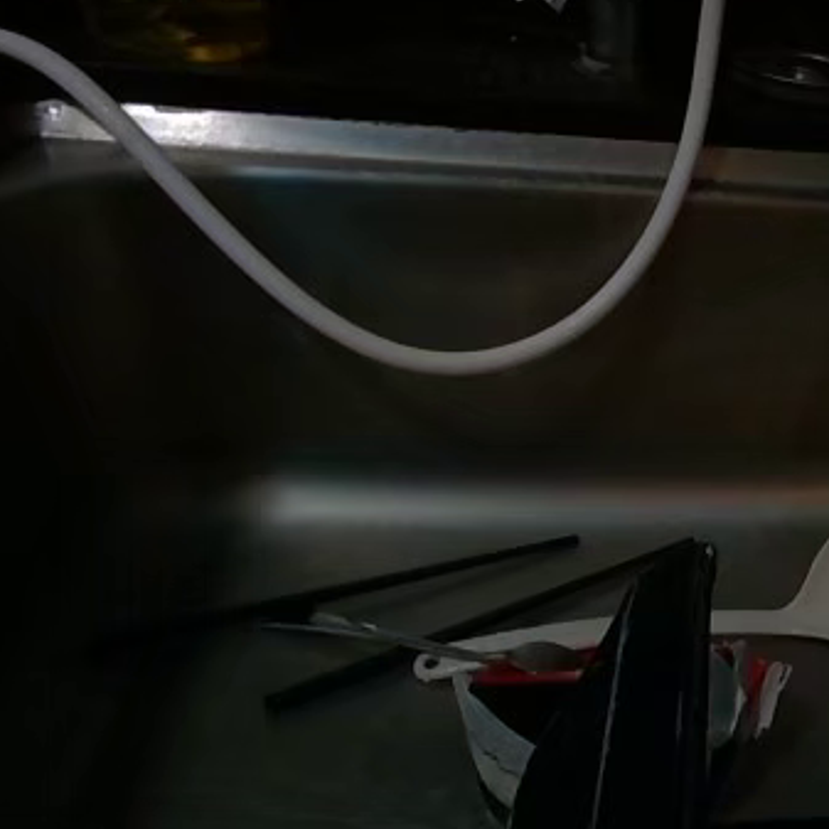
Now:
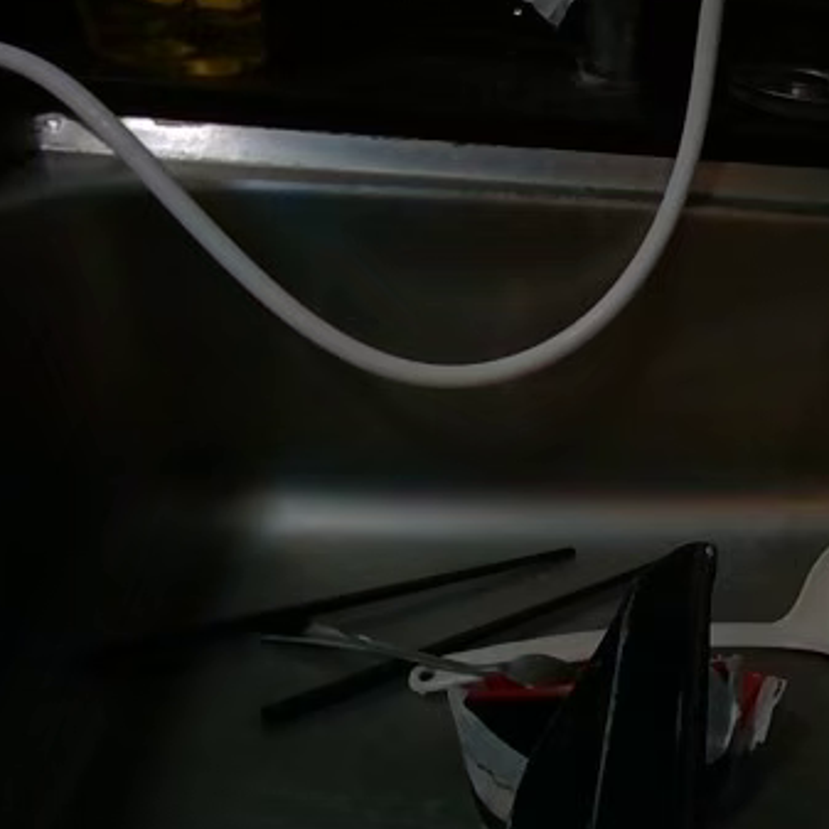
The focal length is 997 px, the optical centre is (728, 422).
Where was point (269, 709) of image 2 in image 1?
[274, 697]
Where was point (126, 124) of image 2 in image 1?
[127, 110]
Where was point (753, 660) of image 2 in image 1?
[758, 646]
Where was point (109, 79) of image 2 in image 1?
[110, 66]
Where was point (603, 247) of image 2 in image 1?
[607, 233]
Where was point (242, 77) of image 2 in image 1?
[243, 63]
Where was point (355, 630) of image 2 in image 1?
[360, 618]
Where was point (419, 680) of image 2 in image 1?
[424, 667]
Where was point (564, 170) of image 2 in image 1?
[567, 156]
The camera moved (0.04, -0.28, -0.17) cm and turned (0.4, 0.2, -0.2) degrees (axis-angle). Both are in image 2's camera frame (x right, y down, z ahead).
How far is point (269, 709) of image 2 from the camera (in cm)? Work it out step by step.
Same point in image 1: (274, 697)
Lens distortion: small
With the camera's turn undone = (274, 697) rotated by (-0.4, -0.2, 0.2) degrees = (268, 703)
Disparity in y = 703 - 709 = -6 px, too small to triangulate
Estimated depth ≈ 43.2 cm
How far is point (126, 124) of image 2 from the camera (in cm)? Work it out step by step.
Same point in image 1: (127, 110)
Lens distortion: small
With the camera's turn undone = (127, 110) rotated by (-0.4, -0.2, 0.2) degrees = (125, 115)
Disparity in y = 115 - 124 = -9 px, too small to triangulate
Estimated depth ≈ 43.5 cm
